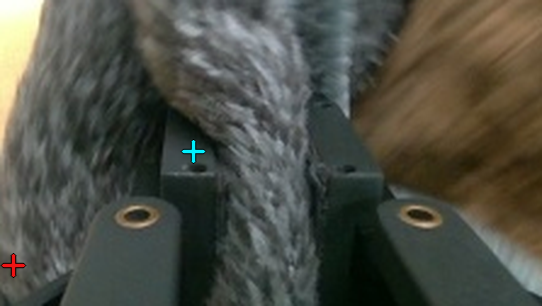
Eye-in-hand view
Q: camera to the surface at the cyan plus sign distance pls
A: Approx. 8.5 cm
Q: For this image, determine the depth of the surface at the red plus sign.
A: Approx. 10.0 cm
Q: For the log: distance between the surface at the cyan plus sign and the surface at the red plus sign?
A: Approx. 4.7 cm
